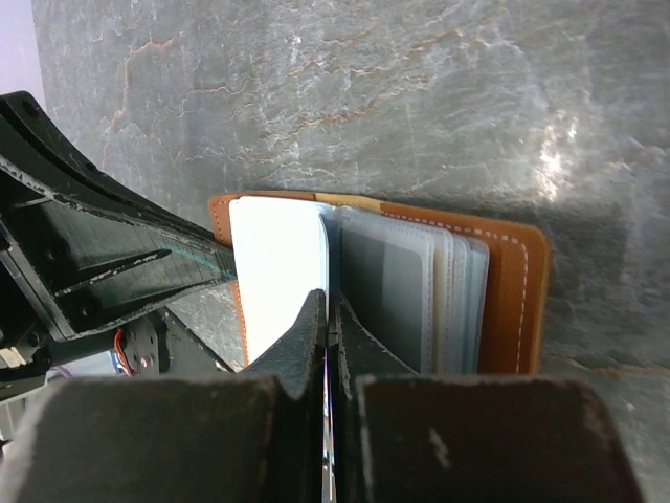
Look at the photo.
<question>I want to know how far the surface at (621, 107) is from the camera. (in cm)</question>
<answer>It's roughly 9.1 cm from the lens.</answer>
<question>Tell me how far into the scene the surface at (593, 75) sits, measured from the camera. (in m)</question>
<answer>0.094 m.</answer>
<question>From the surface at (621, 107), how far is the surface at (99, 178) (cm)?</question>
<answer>About 19.4 cm, straight-line.</answer>
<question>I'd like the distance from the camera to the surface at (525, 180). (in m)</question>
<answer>The camera is 0.109 m from the surface at (525, 180).</answer>
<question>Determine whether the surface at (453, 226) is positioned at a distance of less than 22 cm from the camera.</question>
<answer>Yes</answer>
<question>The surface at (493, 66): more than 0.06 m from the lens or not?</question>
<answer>Yes</answer>
